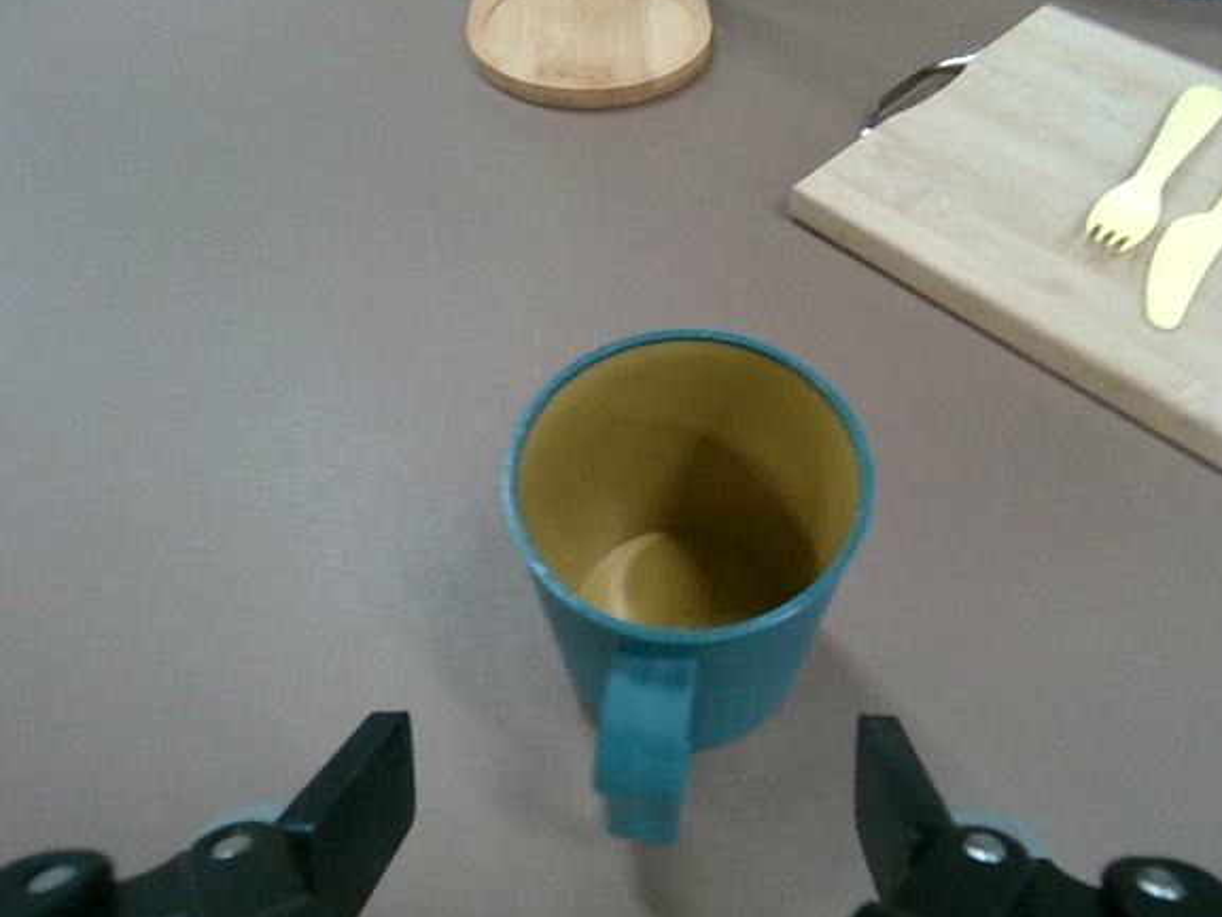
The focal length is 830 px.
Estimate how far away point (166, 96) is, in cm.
43.2
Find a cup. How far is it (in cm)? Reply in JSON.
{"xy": [686, 489], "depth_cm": 26.3}
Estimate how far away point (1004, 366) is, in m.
0.333
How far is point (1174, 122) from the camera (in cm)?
39.7
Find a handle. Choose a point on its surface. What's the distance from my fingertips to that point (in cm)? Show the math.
Where the fingertips would meet: at (634, 768), depth ≈ 16.4 cm
Handle: at (643, 756), depth ≈ 16.3 cm
Forward = object depth - fingertip depth = 16.3 - 16.4 = -0.1 cm
Right of the fingertips ≈ 0.2 cm
Down from the fingertips ≈ -0.3 cm
Total distance = √(forward² + right² + down²) = √((-0.1)² + 0.2² + (-0.3)²) = 0.4 cm
